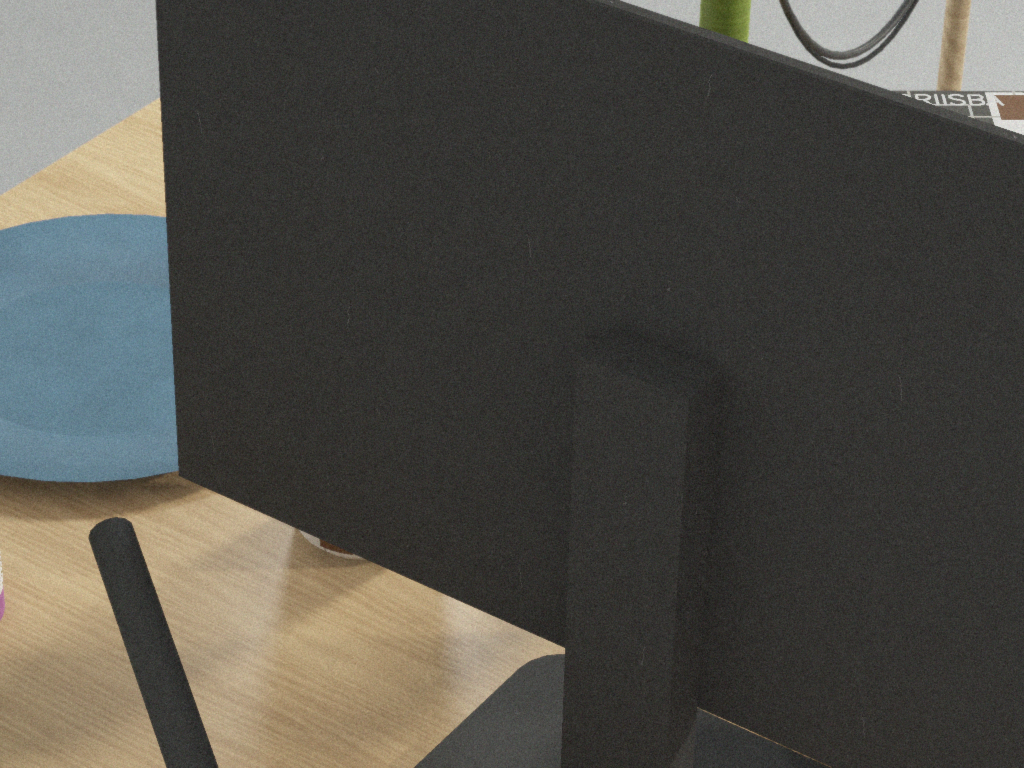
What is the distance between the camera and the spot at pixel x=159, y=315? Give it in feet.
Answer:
6.0
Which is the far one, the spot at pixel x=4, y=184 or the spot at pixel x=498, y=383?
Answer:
spot at pixel x=4, y=184
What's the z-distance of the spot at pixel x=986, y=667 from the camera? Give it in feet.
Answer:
4.3
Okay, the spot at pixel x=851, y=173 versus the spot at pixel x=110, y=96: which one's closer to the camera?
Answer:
spot at pixel x=851, y=173
